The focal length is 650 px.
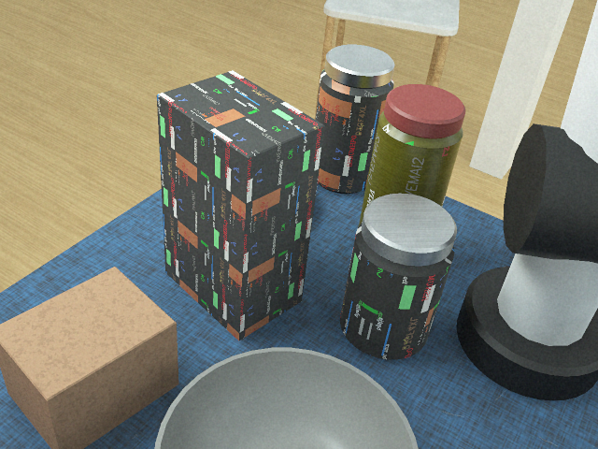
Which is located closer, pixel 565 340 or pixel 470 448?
pixel 470 448

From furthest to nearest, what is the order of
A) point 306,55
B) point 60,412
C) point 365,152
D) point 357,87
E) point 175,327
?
point 306,55 > point 365,152 > point 357,87 > point 175,327 > point 60,412

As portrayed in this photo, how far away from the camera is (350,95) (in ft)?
1.83

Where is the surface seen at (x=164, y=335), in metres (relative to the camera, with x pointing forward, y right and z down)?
(0.400, -0.082, 0.068)

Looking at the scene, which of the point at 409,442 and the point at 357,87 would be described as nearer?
the point at 409,442

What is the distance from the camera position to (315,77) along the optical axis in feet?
8.97

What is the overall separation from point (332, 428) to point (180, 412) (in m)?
0.10

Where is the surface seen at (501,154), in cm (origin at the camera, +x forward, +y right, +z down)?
(220.3, 68.4, -23.5)

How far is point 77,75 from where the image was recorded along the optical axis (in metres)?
2.56

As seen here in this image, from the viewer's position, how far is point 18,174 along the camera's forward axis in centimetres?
202.5

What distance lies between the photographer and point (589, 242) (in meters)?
0.38

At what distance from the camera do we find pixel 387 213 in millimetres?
432

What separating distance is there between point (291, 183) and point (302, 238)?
0.186ft

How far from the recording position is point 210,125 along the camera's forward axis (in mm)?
398

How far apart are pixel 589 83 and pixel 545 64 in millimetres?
1819

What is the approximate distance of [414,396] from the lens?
1.481 ft

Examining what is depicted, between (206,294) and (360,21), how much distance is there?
1786mm

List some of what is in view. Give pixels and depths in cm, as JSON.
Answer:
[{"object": "jar", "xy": [351, 113], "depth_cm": 56.9}, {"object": "box", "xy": [237, 197], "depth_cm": 40.0}]
